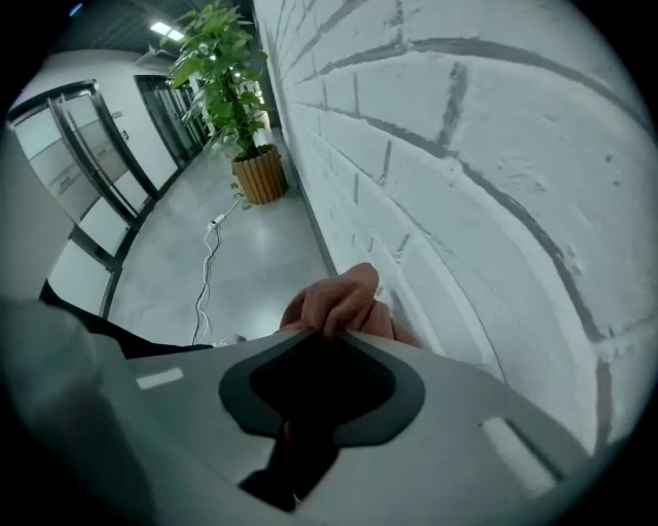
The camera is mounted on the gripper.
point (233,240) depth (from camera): 100.6 cm.
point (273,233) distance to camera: 99.6 cm.
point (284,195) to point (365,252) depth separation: 93.3 cm.
